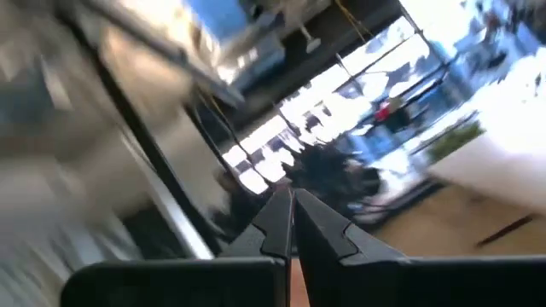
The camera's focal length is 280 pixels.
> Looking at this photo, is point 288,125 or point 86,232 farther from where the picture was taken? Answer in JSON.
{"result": "point 288,125"}
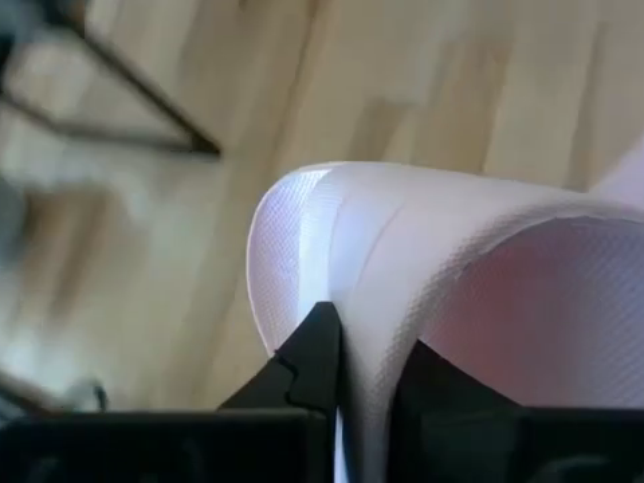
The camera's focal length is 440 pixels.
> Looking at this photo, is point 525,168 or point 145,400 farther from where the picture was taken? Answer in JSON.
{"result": "point 145,400"}
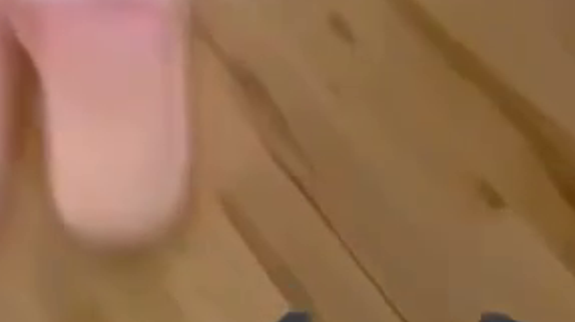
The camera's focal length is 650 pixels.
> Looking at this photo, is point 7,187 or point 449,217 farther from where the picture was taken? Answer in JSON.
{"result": "point 7,187"}
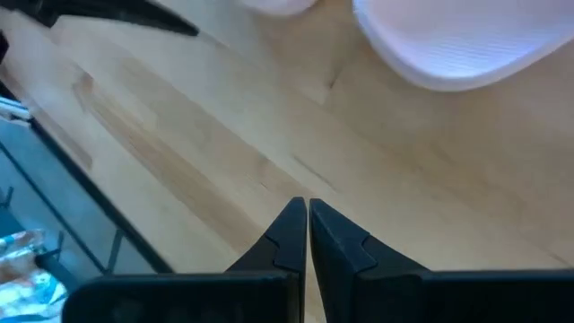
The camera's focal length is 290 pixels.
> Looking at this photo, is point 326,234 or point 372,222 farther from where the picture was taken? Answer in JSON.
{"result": "point 372,222"}
